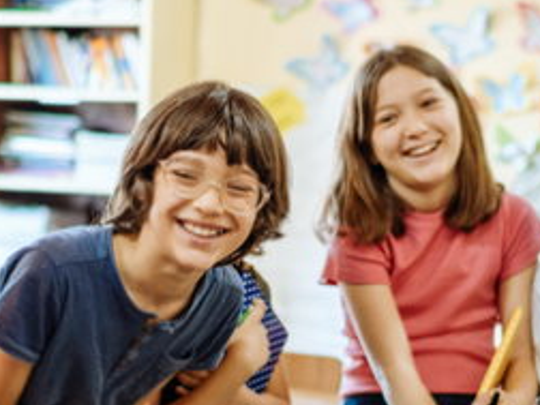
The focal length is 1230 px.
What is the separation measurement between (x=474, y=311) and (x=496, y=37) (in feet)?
5.44

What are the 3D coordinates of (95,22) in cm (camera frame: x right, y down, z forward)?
(-48, -49, 335)

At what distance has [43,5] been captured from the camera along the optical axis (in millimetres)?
3447

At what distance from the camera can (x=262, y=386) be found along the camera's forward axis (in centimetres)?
203

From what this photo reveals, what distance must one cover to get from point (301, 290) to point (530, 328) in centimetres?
160

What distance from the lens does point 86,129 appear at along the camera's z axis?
346 centimetres

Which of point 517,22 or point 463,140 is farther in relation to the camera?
point 517,22

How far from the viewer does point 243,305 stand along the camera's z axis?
5.81 ft

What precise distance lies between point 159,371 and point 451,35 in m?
2.17

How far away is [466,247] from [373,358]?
0.24 meters

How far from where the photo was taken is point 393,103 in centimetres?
196

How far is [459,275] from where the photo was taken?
6.54 ft

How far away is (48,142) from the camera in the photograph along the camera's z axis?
11.4 ft

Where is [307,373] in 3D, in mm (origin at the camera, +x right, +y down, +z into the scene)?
(108, 499, 3572)

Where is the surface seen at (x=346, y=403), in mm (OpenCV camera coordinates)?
(132, 352, 2148)

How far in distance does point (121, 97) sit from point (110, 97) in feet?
0.10

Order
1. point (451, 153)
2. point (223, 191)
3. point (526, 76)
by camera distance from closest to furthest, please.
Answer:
point (223, 191)
point (451, 153)
point (526, 76)

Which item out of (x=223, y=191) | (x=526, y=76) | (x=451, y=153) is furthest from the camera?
(x=526, y=76)

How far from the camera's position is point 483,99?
350 centimetres

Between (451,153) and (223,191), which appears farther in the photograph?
(451,153)

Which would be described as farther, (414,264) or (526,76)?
(526,76)

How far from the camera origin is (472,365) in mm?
1999

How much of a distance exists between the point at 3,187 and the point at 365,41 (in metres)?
1.12
